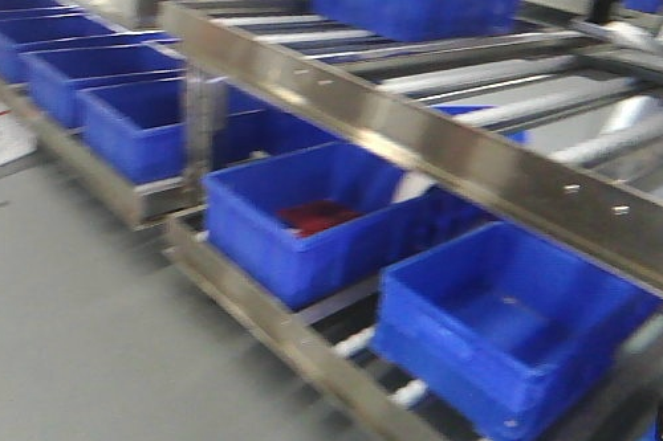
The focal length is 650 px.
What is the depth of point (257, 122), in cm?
196.9
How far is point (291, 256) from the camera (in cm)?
138.7
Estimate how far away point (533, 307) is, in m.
1.443
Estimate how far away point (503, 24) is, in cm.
163.6
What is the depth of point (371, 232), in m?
1.399
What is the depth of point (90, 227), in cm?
220.3
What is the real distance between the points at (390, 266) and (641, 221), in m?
0.807
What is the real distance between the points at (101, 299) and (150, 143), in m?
0.509
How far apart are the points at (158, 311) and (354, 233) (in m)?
0.764
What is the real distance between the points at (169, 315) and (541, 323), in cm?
98.0
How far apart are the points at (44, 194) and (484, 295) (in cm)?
162.1
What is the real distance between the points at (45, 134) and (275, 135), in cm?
110.5
